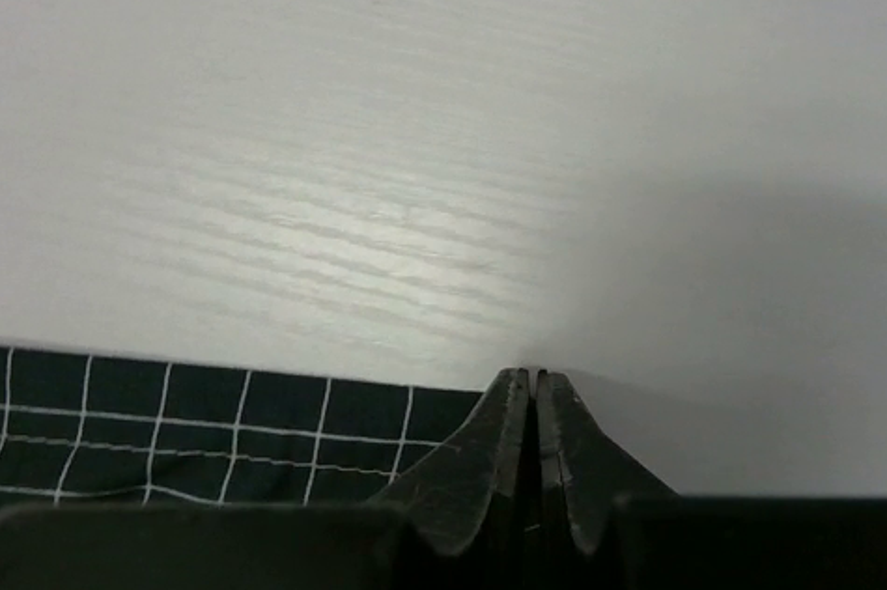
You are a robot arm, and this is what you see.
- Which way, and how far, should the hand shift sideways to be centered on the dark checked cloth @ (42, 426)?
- 10.4 cm left
